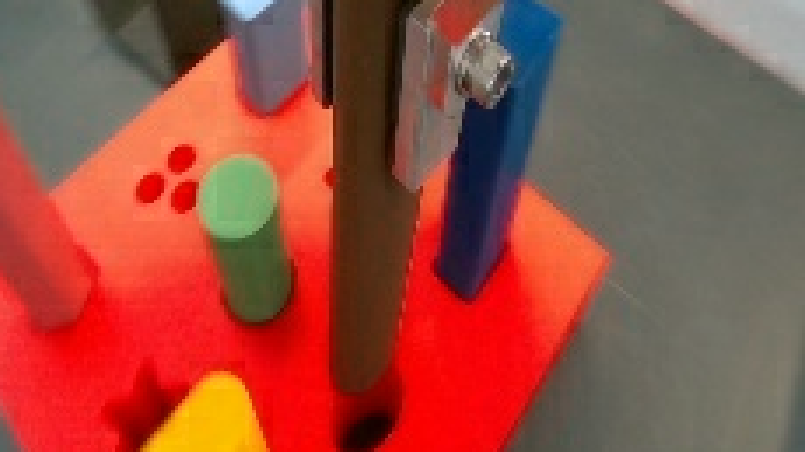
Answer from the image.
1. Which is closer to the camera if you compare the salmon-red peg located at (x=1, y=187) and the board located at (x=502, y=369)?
salmon-red peg
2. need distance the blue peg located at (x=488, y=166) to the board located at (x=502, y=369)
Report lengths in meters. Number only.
0.076
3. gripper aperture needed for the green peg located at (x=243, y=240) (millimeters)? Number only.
29
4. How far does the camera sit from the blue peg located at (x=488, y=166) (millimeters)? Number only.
198
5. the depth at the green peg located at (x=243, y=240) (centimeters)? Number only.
21.1
